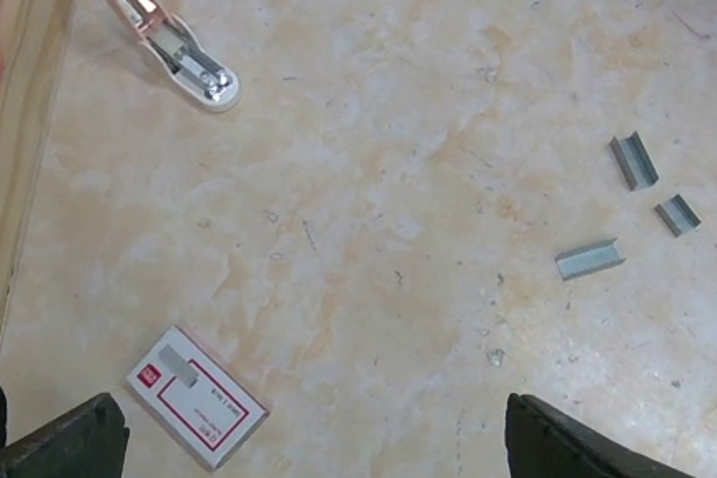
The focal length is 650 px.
Q1. How wide is the small box near x=178, y=382, so I know how far to open the claw? Answer in centimeters. Digits only.
A1. 4.0

Q2. Give the true size of the small box near x=178, y=382 along its longest axis. Answer in centimeters. Digits only.
A2. 6.9

Q3. What is the depth value of the small box near x=178, y=382? Answer in centimeters. Digits only.
A3. 33.4

